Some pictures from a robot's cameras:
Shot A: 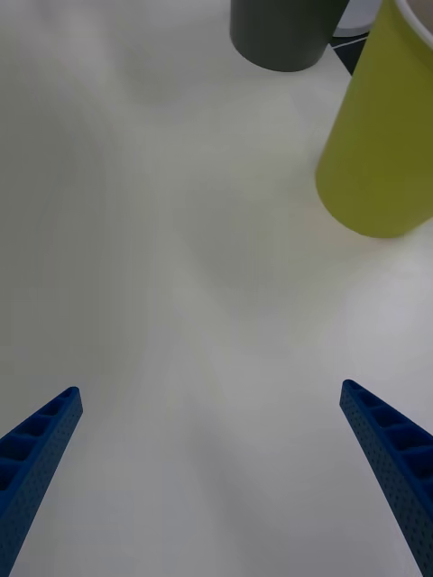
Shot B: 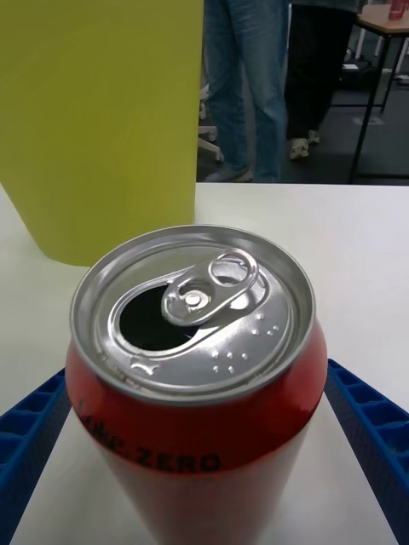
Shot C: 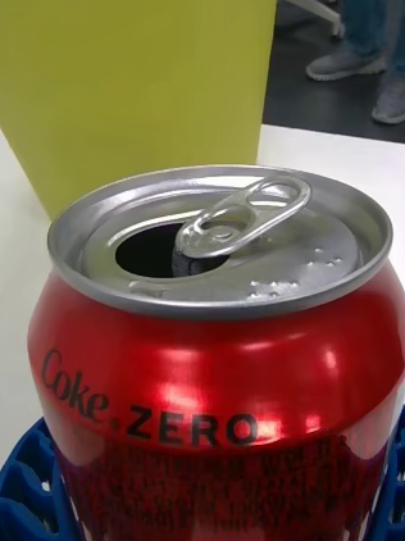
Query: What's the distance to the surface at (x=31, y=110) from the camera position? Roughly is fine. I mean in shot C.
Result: The camera sees the surface at (x=31, y=110) at a depth of 10in.
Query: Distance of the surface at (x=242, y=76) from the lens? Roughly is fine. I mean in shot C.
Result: Along the camera's viewing axis, the surface at (x=242, y=76) is 10in out.
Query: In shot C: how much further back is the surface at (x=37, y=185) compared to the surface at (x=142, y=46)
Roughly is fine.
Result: Seen from the camera, the surface at (x=37, y=185) lies further off than the surface at (x=142, y=46) by about 4in.
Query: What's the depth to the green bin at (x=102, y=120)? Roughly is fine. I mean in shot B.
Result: The green bin at (x=102, y=120) appears at a camera distance of 8in.
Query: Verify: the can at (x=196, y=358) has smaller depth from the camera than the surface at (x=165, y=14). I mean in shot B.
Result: Yes.
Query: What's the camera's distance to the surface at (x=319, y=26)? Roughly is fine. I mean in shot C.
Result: The z-distance from the camera to the surface at (x=319, y=26) is 77in.
